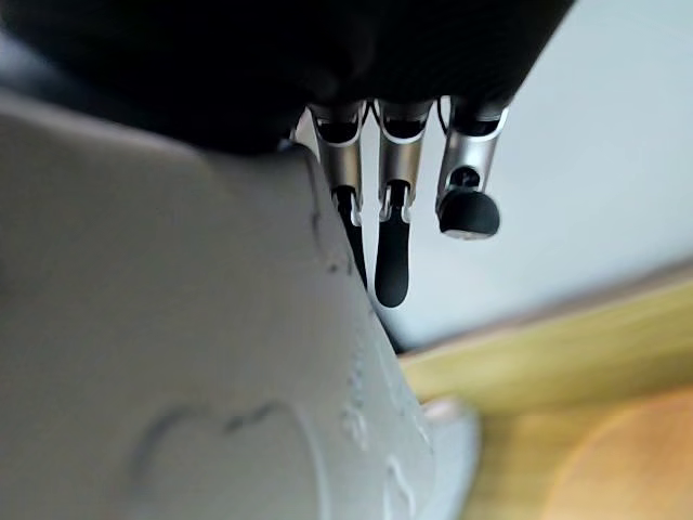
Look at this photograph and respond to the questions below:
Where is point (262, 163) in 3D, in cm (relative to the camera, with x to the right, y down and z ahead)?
(-1.4, -2.3, 6.9)

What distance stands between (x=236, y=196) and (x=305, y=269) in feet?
0.079

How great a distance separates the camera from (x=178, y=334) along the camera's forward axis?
0.172ft

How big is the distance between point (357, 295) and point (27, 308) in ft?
0.247

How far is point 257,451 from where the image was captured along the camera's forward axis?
6.0 cm

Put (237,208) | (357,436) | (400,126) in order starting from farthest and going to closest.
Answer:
1. (400,126)
2. (357,436)
3. (237,208)

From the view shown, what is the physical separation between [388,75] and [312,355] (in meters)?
0.061

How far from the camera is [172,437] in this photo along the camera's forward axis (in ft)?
0.154

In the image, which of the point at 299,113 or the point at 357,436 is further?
the point at 357,436

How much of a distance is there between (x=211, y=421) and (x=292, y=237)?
0.132 ft

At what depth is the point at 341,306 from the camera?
0.303 ft

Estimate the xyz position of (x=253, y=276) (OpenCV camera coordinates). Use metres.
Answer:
(-0.015, 0.000, 0.066)

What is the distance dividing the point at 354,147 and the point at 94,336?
112mm

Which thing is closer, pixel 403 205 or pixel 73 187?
pixel 73 187

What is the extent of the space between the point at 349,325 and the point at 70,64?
78 millimetres

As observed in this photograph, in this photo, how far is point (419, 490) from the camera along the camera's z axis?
12.8cm

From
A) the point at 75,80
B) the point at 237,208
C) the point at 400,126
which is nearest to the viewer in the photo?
the point at 75,80

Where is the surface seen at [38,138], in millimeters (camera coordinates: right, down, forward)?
(-34, -16, 39)

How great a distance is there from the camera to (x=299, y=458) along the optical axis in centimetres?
6.9

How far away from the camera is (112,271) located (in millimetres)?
45

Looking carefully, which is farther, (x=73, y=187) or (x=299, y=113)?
(x=299, y=113)

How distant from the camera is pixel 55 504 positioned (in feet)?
0.146

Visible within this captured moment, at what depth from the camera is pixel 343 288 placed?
9.3cm
